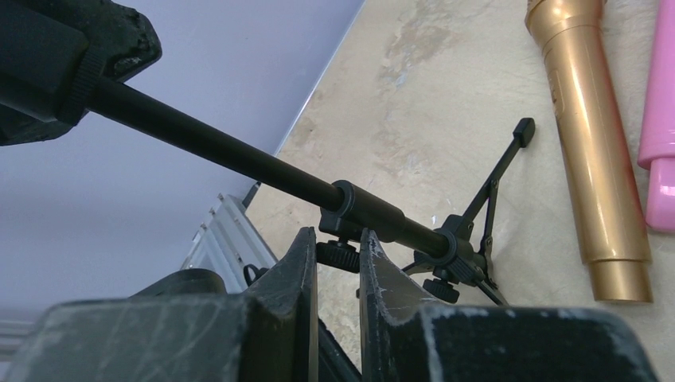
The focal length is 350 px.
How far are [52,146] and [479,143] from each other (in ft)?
1.619

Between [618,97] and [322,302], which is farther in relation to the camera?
[322,302]

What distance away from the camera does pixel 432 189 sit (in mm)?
304

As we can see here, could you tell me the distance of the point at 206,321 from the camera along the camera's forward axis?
0.031 metres

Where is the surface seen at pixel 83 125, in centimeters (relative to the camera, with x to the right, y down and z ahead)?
(-32.9, -8.9, 43.1)

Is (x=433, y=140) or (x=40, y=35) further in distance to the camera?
(x=433, y=140)

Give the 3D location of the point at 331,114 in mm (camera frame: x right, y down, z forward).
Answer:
(-16, -105, 451)

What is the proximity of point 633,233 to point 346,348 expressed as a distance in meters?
0.231

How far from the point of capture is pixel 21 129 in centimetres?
11.2

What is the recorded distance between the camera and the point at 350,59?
1.521 ft

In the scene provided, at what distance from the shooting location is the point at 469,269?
0.636ft

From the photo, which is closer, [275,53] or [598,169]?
[598,169]

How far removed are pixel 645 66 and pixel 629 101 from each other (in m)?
0.025

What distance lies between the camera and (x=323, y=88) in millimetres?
487

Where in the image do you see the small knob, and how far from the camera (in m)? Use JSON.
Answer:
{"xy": [338, 255], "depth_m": 0.135}

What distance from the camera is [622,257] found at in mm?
176

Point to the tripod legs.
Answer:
(477,231)

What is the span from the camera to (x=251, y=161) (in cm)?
11.7

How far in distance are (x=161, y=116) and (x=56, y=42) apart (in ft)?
0.096
